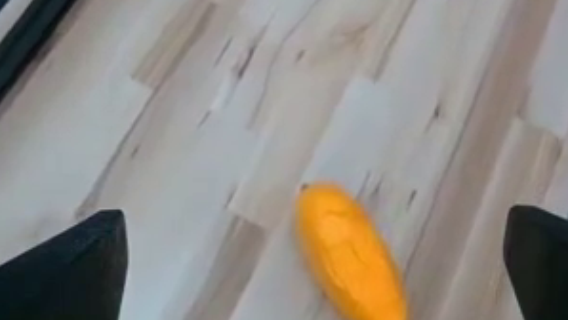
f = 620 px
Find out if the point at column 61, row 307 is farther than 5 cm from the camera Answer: yes
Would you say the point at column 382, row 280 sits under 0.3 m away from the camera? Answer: no
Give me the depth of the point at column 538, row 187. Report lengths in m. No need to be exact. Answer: ~0.49 m
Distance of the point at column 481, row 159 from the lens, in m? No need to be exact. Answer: ~0.50 m
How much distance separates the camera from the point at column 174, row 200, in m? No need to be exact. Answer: ~0.45 m
